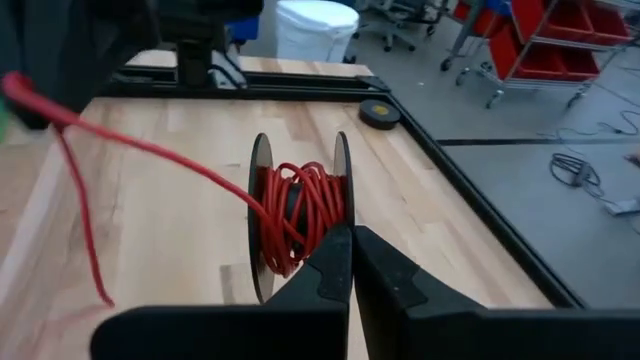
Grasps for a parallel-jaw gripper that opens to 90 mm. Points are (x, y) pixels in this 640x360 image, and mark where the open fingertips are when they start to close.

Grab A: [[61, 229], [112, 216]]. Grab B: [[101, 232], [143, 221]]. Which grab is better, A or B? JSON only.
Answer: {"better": "A", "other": "misses"}

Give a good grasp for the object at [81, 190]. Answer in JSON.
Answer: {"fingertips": [[72, 233], [105, 225]]}

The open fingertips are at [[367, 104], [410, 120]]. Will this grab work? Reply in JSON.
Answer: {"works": false, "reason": "slips"}

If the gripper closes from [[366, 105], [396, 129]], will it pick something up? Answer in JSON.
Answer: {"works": true}

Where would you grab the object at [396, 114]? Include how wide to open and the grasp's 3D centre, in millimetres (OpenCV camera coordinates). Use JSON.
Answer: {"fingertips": [[355, 109], [400, 125]], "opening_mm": 90, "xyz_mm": [105, -121, 609]}

